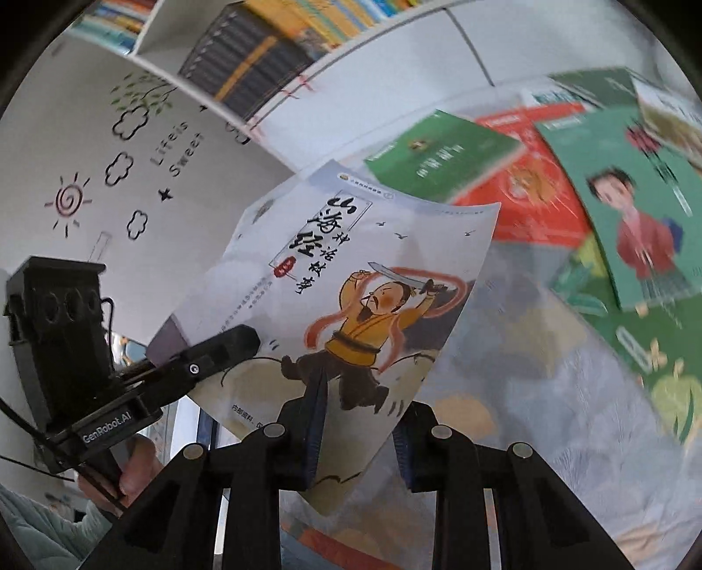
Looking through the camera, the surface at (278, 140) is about 0.51 meters away.
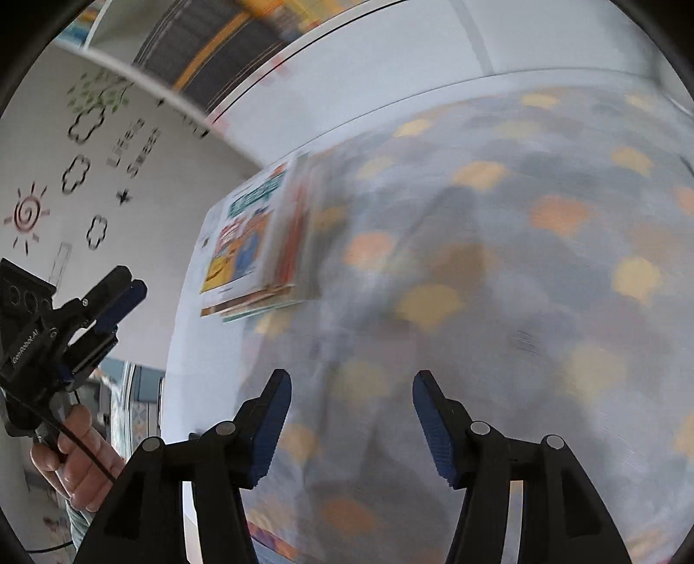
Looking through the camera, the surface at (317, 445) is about 0.24 meters away.
